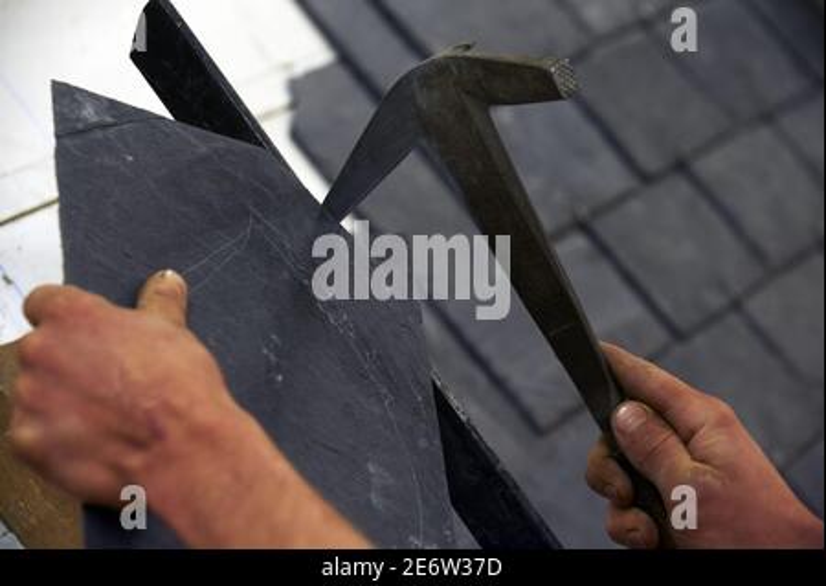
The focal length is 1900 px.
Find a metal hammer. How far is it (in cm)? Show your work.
Location: (494, 197)
Opposite edges: (421, 65), (667, 546)
Apparent size = √((667 - 421)² + (546 - 65)²) = 540 px
Actual size ≈ 24.6 cm
Depth = focal length · actual size / apparent size = 1900 · 24.6 / 540 = 86.6 cm
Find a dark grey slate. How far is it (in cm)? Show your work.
Location: (257, 309)
Opposite edges: (59, 85), (448, 544)
Apparent size = √((448 - 59)² + (544 - 85)²) = 602 px
Actual size ≈ 27.9 cm
Depth = focal length · actual size / apparent size = 1900 · 27.9 / 602 = 88.1 cm
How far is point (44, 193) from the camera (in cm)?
122.2
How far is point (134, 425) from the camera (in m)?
0.745
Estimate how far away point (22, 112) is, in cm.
124.4
